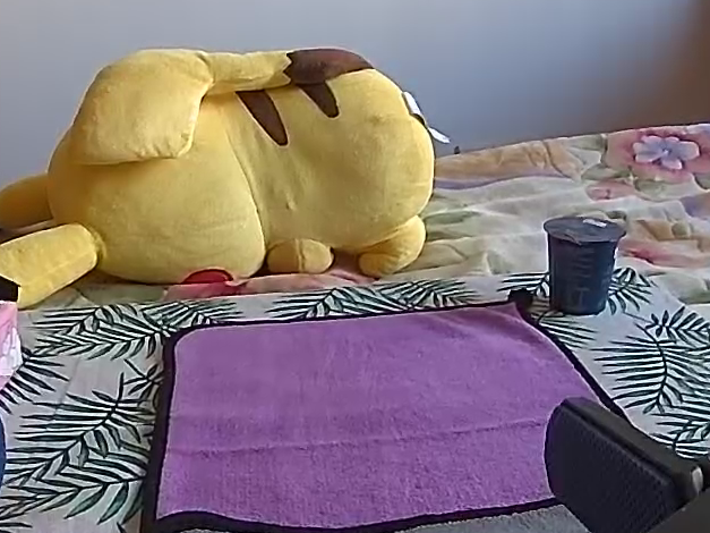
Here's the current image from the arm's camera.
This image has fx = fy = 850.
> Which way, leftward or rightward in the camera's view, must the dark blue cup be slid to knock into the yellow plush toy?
leftward
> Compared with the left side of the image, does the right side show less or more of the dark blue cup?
more
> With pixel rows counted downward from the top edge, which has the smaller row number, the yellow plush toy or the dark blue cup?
the yellow plush toy
